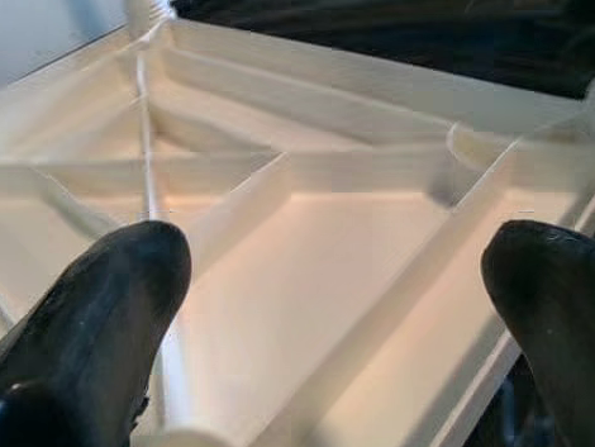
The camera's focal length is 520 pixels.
(1) Distance of pixel column 276, row 95 from the lens (cm)? Use a full sentence.
Solution: The picture puts pixel column 276, row 95 at a depth of 34.2 cm.
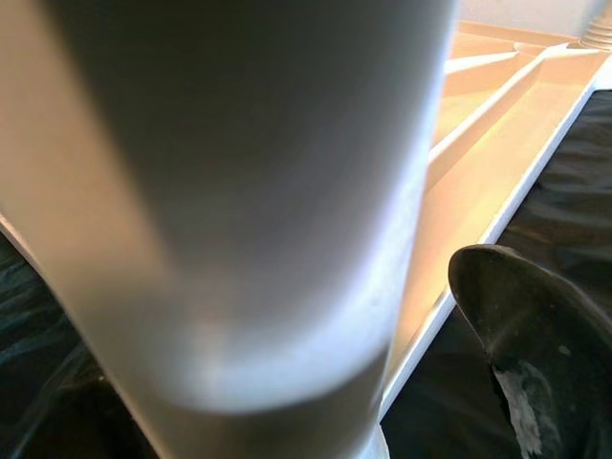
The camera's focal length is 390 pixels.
(2) Distance of pixel column 235, row 43 from the lens (cm)? Use a full sentence.
Solution: The picture puts pixel column 235, row 43 at a depth of 4.1 cm.
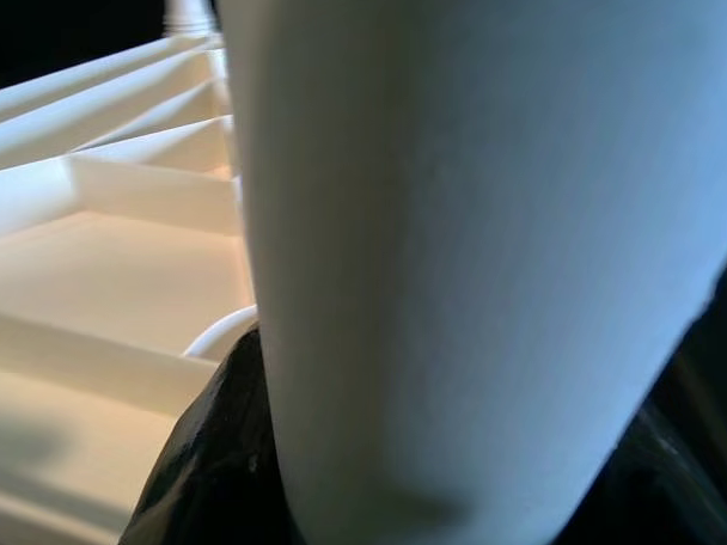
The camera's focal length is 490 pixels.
(3) Distance of pixel column 536, row 179 from the lens (cm)? Use a full sentence.
Solution: The picture puts pixel column 536, row 179 at a depth of 4.7 cm.
